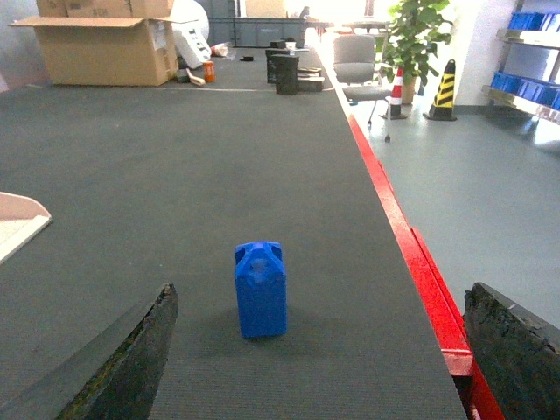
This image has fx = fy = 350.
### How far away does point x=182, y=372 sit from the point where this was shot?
~31.2 cm.

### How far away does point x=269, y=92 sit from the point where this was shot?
~133.4 cm.

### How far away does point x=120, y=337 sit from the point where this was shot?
~7.4 cm.

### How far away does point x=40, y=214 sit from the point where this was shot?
~52.6 cm.

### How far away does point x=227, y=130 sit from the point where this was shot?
~93.9 cm.

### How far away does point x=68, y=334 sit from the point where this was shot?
~34.7 cm.

